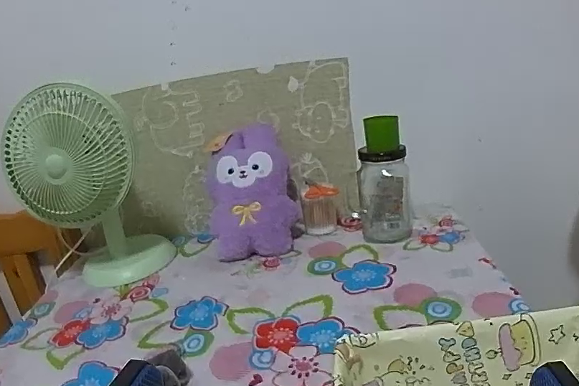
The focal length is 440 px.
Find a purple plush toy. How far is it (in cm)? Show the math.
Position in the image: (255, 215)
Endpoints: (211, 196), (286, 187)
Size in the image = √((286 − 211)² + (196 − 187)²) = 76 px
Actual size ≈ 12.0 cm
Distance = focal length × actual size ÷ size in the image = 440 × 12.0 ÷ 76 = 69.5 cm
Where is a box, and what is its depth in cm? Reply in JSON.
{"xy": [458, 380], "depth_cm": 30.4}
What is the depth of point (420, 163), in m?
0.780
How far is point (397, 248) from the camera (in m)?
0.652
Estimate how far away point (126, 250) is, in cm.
68.6
